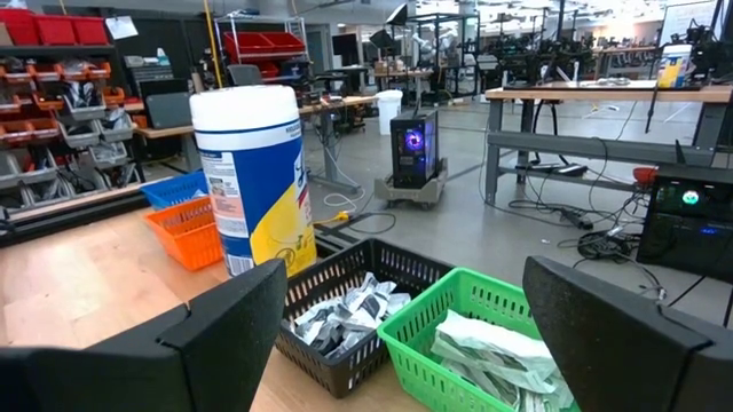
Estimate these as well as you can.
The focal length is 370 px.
The remaining forward travel before the fingers are even with the orange bin seen at [189, 250] is 0.304m.
The left/right gap between the gripper fingers and the orange bin seen at [189, 250] measures 0.229m left.
In the pointing direction, the distance still to close between the jaws and the black bin seen at [395, 264] is 0.242m.
